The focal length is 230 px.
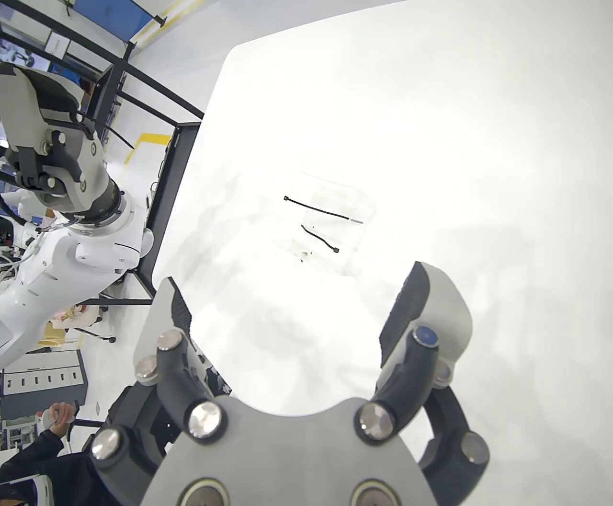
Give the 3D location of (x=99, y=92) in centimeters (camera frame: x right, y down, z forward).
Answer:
(-67.4, -53.1, 72.0)

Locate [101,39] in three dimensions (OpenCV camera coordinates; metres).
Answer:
(-2.619, -2.789, 2.702)

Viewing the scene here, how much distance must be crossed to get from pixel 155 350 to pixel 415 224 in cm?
23.9

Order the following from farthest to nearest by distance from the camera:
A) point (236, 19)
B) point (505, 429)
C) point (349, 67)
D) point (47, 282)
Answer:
point (236, 19)
point (349, 67)
point (47, 282)
point (505, 429)

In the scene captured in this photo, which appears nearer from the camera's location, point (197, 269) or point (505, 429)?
point (505, 429)

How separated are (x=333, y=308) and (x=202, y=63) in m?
2.79

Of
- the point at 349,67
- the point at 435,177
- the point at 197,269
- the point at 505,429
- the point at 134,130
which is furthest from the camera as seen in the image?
the point at 134,130

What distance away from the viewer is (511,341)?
0.583 feet

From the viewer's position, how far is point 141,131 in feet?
7.90

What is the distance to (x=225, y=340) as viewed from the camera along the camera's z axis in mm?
382

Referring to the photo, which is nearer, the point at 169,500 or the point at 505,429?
the point at 169,500

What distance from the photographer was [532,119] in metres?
0.19

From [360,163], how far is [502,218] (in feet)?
0.52

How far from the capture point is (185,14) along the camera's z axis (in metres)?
2.69

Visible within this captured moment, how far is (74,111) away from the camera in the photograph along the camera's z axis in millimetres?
182

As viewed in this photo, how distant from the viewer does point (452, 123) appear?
0.23m

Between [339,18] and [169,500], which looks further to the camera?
[339,18]

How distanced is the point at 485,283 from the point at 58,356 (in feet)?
11.80

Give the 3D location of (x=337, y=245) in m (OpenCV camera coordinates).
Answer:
(0.046, -0.005, 0.287)

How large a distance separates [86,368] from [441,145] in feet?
11.32

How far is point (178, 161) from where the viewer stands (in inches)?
41.29

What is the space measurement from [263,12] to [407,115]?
2291 mm

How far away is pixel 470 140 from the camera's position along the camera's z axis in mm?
216
